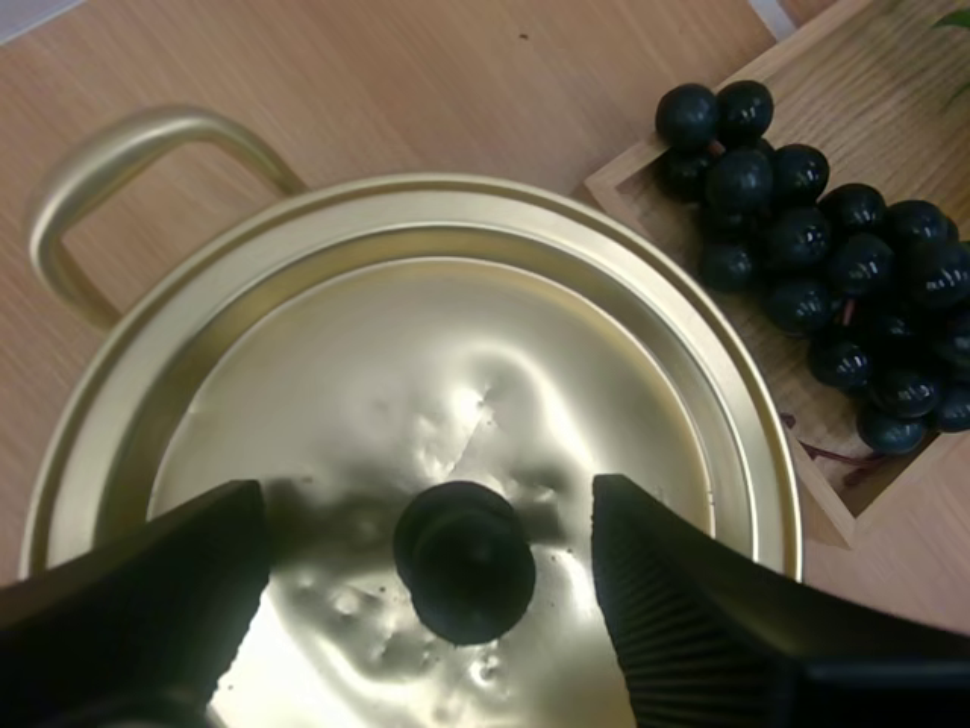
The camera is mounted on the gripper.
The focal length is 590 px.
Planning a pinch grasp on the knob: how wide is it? To grasp the knob, the gripper must open about 0.024 m.
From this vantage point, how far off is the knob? Relative to the camera, the knob sits at a depth of 0.105 m.
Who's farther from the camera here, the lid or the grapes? Of the lid and the grapes, the more distant from the viewpoint is the grapes.
